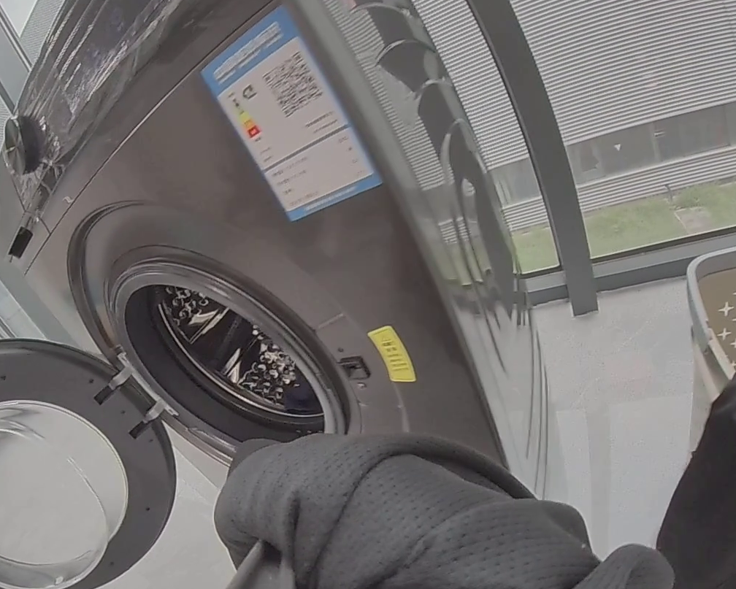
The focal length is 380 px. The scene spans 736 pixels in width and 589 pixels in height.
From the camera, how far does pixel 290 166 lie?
0.217 metres

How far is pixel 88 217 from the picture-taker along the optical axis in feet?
0.996

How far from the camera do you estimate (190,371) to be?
535mm

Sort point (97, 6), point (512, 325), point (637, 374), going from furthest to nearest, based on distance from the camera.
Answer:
point (637, 374), point (512, 325), point (97, 6)

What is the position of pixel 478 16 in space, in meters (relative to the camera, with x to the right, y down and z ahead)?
(0.223, -0.524, 0.628)

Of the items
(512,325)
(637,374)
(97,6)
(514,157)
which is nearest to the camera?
(97,6)

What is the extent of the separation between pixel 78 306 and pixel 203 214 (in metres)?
0.325

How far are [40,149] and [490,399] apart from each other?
45.0cm

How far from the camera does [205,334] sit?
0.682 meters

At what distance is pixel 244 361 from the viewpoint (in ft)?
2.360

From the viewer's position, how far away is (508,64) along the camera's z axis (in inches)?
25.96

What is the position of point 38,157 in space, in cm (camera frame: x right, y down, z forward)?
(-30.1, -13.7, 26.4)

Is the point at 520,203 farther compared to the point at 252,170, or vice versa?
the point at 520,203

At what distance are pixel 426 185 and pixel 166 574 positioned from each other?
1017mm

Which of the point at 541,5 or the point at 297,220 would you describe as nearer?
the point at 297,220

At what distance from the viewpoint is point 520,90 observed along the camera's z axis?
0.679 m

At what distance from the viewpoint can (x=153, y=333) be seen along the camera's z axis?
48.1 centimetres

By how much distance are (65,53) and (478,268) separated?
0.367 metres

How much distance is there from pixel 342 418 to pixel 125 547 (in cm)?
48.1

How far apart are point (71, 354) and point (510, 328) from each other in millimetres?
567

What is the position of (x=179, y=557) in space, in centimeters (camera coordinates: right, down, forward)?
(-45.0, 65.5, 73.0)

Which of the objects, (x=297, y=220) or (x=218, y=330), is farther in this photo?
(x=218, y=330)

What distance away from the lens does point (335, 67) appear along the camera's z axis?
0.182m
